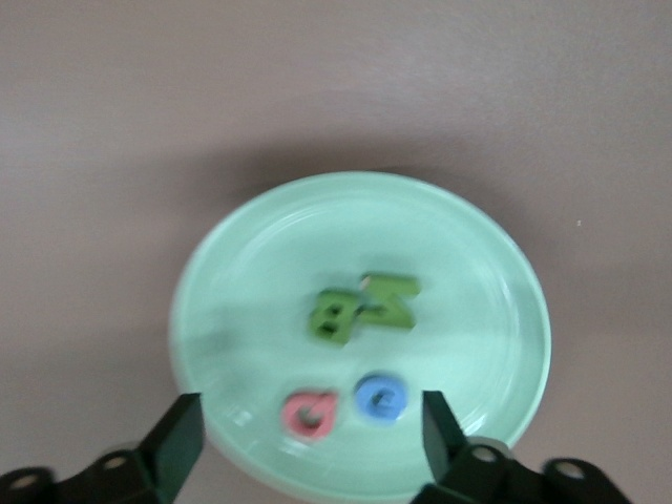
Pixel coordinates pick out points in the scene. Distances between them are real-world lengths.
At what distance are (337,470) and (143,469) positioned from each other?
0.583 ft

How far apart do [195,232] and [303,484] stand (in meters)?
0.165

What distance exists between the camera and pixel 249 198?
0.219m

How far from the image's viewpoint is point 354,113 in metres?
0.201

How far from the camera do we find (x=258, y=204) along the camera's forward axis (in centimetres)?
19.8

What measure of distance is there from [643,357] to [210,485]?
287 millimetres

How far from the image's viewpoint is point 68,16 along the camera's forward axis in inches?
7.84

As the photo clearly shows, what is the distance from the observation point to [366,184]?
0.647 feet

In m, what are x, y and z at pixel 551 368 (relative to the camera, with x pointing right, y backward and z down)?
(0.123, -0.233, 0.066)

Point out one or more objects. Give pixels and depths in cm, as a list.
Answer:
- blue letter (379, 399): 24.2 cm
- pink-red letter (310, 413): 25.0 cm

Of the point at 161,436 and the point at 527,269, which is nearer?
the point at 161,436

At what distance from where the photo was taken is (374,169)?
210mm

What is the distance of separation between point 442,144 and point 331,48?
0.071 metres

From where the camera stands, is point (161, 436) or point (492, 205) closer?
point (161, 436)

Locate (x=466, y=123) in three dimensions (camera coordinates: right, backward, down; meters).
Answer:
(0.063, -0.198, -0.064)

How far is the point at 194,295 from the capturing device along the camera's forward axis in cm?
22.1

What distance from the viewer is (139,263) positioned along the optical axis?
23.7cm

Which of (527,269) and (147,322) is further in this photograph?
(147,322)
